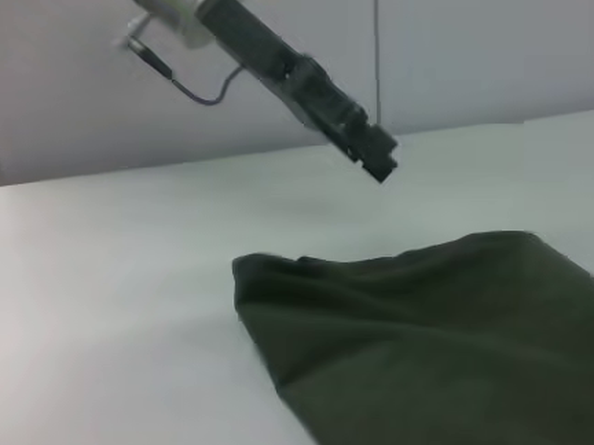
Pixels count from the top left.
> How far away does the point at (479, 169) sit from the point where this was shot?
I'd estimate 80.5 cm.
> How far away does the point at (277, 243) sit from the point where this was shot?
I'd estimate 66.6 cm.
> How far away does the point at (202, 265) sit from the point where this was shot?
I'd estimate 64.0 cm.
> How far away does the point at (472, 236) sit from the point where this was shot?
I'd estimate 62.9 cm.
> How far away does the point at (345, 397) sit from the point where this was shot?
I'd estimate 44.8 cm.
> How far away does the point at (162, 429) sit from the point where this was shot?
I'd estimate 44.5 cm.
